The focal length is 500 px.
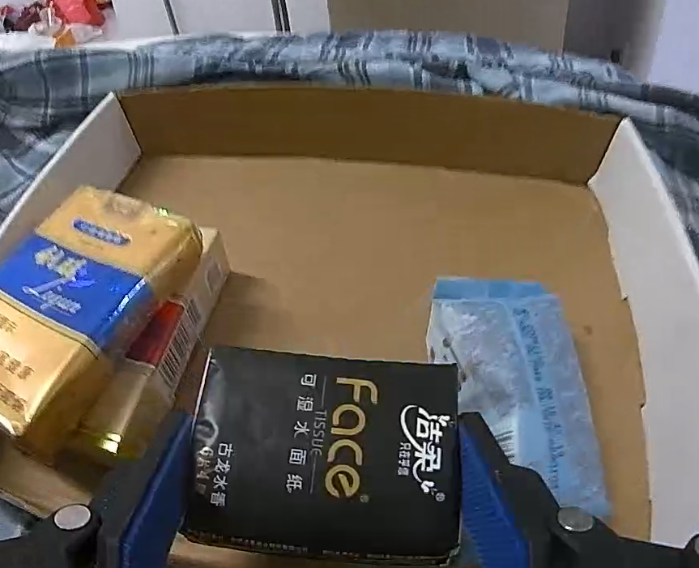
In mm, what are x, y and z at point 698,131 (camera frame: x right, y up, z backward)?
(182, 79, -203)

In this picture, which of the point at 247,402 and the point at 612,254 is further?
the point at 612,254

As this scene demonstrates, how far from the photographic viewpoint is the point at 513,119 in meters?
0.198

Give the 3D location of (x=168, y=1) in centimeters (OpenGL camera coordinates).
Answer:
(-62.1, 100.5, -147.2)

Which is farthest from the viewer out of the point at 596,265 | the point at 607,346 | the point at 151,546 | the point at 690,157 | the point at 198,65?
the point at 198,65

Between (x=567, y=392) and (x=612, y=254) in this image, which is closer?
(x=567, y=392)

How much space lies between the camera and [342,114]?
0.210 metres

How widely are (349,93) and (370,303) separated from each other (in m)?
0.092

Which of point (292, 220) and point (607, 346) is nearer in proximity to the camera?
point (607, 346)

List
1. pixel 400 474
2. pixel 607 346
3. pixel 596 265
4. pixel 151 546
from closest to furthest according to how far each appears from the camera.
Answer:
pixel 151 546
pixel 400 474
pixel 607 346
pixel 596 265

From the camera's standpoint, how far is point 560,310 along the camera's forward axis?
0.144 m

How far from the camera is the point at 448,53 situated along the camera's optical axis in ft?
0.986

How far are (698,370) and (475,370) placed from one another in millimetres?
71

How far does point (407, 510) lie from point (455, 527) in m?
0.012

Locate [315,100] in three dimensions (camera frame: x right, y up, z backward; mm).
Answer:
(-14, 80, -207)

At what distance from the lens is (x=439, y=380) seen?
0.387ft

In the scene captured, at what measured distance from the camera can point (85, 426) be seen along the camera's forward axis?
0.122m

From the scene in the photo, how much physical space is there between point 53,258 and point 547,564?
6.12 inches

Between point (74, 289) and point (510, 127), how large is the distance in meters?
0.181

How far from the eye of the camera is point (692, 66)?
923 mm

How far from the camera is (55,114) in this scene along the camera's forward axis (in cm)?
27.4

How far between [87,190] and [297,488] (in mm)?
129

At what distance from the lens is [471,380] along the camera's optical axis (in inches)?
5.27
